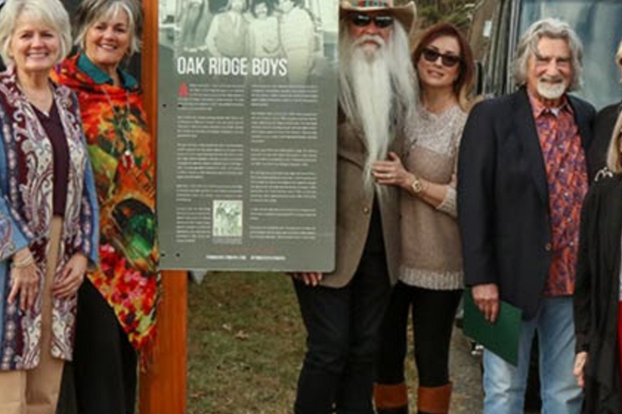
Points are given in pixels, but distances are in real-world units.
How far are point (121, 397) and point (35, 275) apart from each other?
31.8 inches

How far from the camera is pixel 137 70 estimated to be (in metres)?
5.93

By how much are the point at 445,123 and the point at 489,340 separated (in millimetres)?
847

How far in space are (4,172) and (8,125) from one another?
152 mm

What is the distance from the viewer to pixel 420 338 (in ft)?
17.9

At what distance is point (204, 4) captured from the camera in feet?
17.7

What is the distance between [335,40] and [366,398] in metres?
1.37

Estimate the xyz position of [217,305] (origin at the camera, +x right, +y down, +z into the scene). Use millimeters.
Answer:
(-649, 686, 9943)

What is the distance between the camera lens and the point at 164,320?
18.8 ft

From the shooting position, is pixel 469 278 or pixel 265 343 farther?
pixel 265 343

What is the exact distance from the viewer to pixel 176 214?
5415mm

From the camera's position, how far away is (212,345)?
341 inches

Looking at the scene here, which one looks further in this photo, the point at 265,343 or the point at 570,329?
the point at 265,343

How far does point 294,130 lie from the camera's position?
211 inches

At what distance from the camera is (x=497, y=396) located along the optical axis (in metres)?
5.31

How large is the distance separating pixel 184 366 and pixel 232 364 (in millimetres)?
2380

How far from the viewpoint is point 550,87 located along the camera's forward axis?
524 centimetres

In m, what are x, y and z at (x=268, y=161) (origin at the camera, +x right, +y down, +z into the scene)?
(-0.16, -0.17, 5.41)

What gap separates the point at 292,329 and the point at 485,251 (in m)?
4.23

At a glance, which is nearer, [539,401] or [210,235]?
[210,235]

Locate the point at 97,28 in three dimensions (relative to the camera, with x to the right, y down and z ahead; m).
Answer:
(-0.77, -0.64, 5.08)
